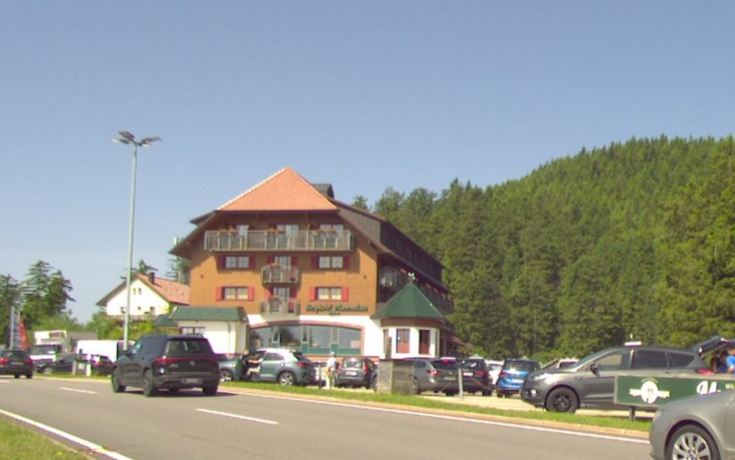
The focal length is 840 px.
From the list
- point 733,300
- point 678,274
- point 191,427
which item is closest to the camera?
point 191,427

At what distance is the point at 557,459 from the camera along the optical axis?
993 centimetres

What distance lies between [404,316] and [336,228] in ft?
36.0

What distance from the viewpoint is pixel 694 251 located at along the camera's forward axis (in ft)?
218

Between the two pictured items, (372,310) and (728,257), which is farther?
(372,310)

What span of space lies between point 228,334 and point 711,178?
45.3 meters

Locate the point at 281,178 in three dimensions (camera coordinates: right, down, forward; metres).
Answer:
(-7.82, -4.58, 82.63)

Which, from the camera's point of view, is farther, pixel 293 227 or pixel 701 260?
pixel 293 227

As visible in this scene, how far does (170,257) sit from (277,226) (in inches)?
405

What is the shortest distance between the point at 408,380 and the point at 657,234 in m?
57.7

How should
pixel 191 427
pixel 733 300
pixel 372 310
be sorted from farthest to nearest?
pixel 372 310 → pixel 733 300 → pixel 191 427

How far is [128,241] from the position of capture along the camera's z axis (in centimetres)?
3976

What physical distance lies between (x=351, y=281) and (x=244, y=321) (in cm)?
1082

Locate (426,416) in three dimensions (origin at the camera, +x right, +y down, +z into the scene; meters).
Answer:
(1.23, 3.72, 17.11)

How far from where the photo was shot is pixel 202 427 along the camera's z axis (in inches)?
575

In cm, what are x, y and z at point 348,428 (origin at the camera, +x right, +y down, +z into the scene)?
(-32, 328, 1427)

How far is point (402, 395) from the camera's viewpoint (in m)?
20.6

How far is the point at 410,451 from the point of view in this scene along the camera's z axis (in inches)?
429

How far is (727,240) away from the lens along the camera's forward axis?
209ft

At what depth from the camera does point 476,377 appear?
35025 mm

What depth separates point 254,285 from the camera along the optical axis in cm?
8134

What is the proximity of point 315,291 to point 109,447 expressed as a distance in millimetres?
68038
